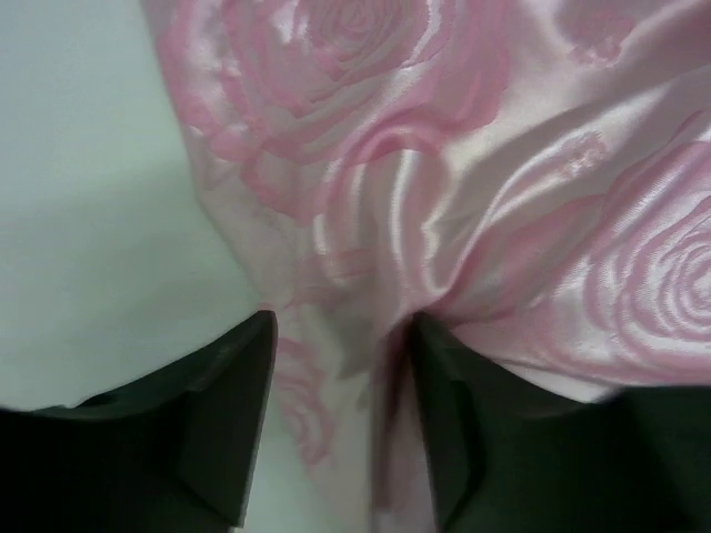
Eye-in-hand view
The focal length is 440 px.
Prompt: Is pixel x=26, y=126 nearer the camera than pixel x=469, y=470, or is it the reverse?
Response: pixel x=469, y=470

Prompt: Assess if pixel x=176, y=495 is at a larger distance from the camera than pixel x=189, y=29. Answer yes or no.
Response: no

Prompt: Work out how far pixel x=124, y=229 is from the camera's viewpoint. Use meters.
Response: 0.208

